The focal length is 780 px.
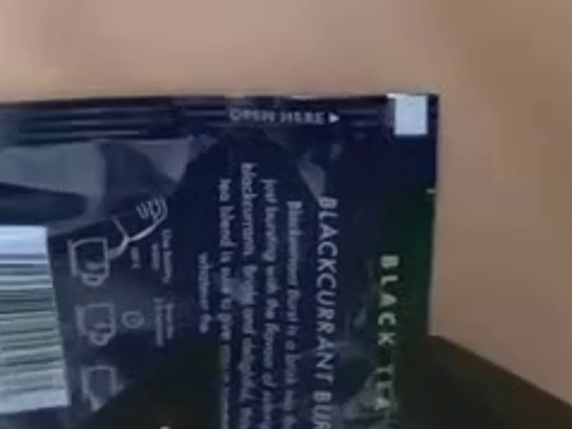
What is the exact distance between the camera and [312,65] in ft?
0.27

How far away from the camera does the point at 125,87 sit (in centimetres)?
8.7

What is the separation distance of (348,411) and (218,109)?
0.129 ft

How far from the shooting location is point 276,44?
0.08 metres

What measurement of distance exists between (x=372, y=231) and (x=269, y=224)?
0.01 metres

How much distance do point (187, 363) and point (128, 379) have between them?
1.1cm

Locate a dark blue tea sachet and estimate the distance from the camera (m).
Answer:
(180, 317), 0.094 m

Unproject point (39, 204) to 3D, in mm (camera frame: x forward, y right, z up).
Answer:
(93, -30, 1)

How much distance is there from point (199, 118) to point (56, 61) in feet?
0.06

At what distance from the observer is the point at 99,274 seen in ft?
0.31

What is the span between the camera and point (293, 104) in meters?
0.09

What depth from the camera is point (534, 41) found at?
0.262ft

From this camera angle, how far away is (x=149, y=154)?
8.9cm

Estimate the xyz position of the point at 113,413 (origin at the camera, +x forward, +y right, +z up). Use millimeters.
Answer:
(77, -17, -20)

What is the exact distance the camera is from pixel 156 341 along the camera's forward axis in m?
0.10
